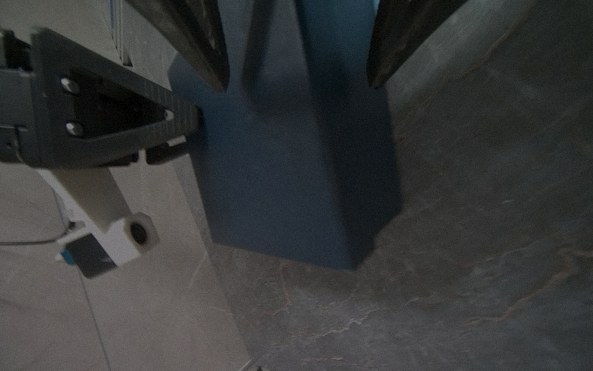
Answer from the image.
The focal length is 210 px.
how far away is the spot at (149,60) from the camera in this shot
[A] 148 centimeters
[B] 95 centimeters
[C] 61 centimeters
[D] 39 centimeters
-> D
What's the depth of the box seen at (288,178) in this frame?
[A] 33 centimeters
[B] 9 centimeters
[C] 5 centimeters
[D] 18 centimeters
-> B
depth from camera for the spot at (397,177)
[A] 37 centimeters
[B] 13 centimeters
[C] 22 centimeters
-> B
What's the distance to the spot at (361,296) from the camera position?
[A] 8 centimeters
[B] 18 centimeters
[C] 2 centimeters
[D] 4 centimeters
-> B
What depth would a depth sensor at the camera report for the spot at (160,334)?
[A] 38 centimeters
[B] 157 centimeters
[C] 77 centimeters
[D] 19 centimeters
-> A
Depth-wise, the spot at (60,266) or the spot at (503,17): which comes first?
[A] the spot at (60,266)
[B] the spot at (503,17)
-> B
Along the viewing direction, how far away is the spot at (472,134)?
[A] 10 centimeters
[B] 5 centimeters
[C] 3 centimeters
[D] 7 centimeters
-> A
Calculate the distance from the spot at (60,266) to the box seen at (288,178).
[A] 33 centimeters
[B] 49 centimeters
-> B
